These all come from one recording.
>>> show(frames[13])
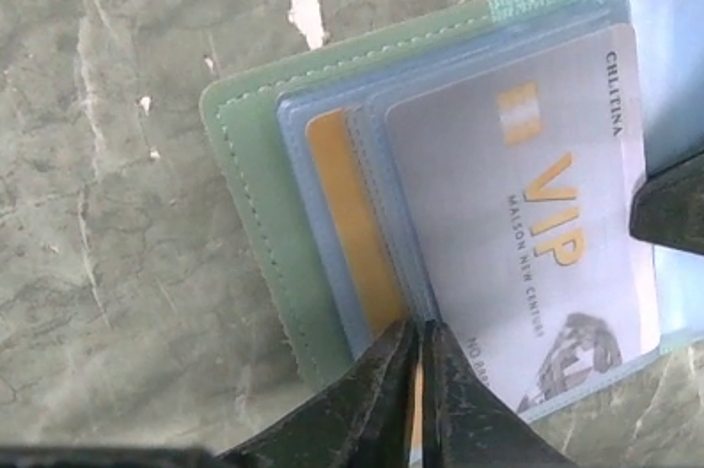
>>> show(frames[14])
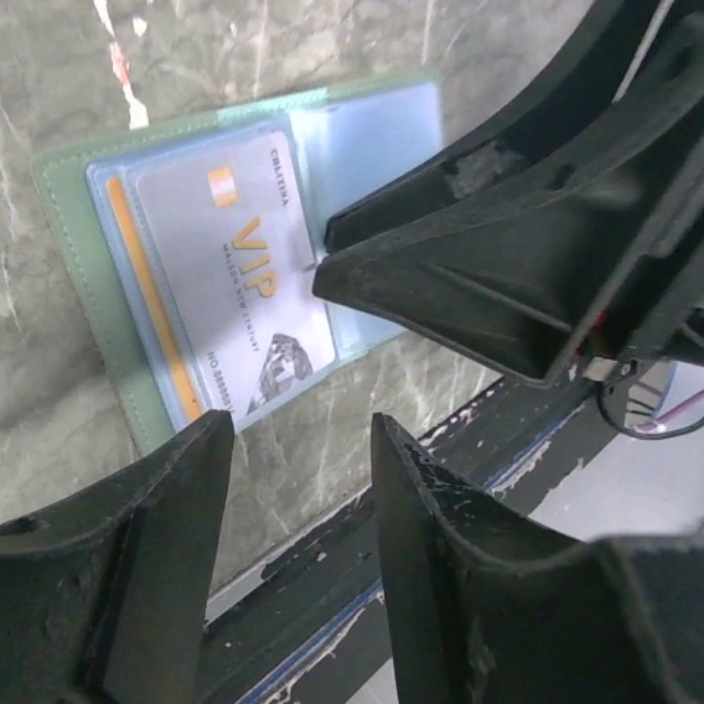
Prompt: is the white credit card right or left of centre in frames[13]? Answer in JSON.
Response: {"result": "right"}

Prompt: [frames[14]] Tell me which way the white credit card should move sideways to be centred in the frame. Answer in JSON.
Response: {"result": "right"}

